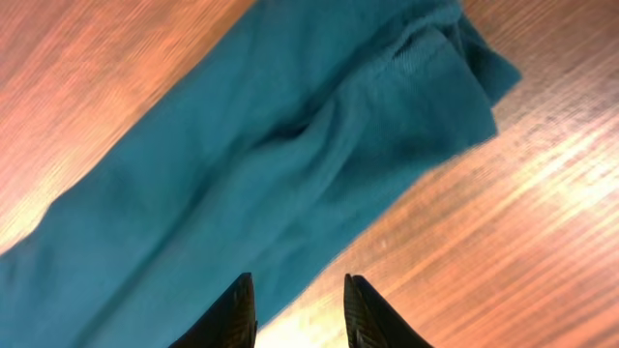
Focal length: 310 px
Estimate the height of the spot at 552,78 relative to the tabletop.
0.0 centimeters.
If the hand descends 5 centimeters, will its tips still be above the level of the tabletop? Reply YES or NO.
YES.
